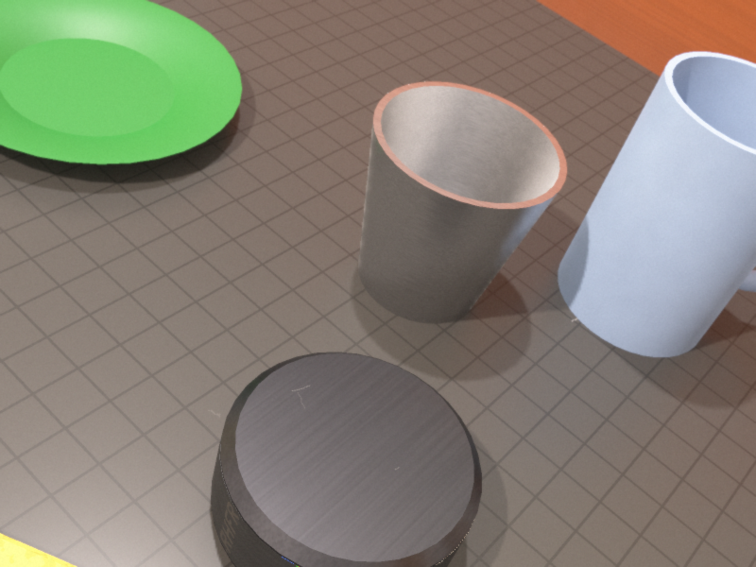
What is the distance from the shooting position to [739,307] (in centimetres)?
43.9

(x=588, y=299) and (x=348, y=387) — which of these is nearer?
(x=348, y=387)

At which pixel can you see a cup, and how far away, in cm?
(435, 228), 33.2 cm

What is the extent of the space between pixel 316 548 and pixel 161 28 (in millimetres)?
309

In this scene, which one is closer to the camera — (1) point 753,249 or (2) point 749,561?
(2) point 749,561

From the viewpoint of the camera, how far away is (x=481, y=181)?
1.282ft

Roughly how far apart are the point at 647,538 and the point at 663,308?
0.098 metres

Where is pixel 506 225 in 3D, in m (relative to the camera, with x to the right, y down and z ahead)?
(0.047, -0.021, 0.331)

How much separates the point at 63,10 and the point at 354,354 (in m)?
0.265

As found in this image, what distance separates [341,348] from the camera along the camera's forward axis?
359 mm

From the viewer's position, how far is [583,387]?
1.233ft

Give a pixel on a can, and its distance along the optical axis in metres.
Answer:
(343, 468), 0.278 metres

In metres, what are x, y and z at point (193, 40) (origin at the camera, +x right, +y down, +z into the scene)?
(-0.095, -0.125, 0.463)

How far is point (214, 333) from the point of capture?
34.8 cm

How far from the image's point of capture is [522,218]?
1.088ft

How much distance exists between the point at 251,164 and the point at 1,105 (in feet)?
0.371

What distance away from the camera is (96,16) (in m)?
0.461

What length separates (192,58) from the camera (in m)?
0.455

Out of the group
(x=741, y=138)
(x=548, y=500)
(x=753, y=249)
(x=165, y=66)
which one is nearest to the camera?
(x=548, y=500)
